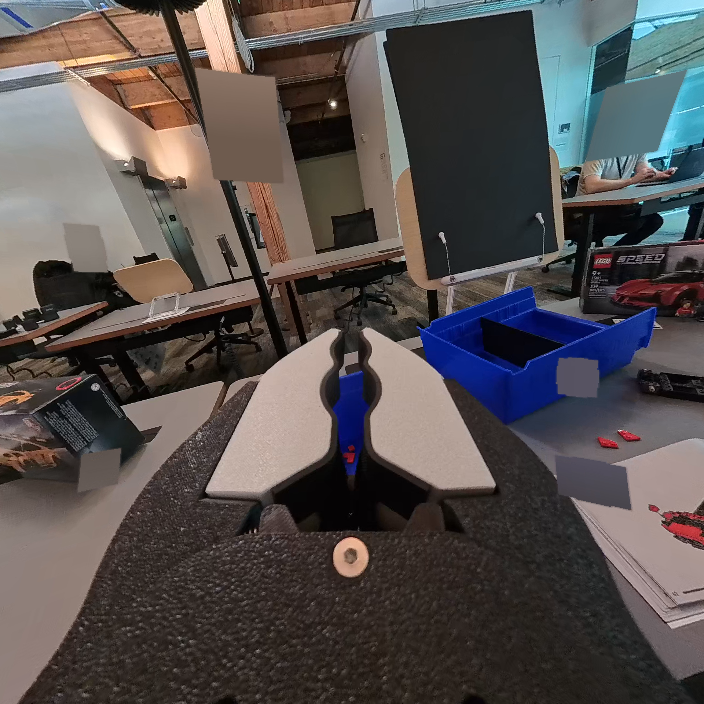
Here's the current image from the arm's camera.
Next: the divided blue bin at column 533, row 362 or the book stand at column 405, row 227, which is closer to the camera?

the divided blue bin

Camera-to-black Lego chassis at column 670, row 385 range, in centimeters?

roughly 42.5 cm

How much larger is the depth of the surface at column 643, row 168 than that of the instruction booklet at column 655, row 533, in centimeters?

roughly 222.9 cm

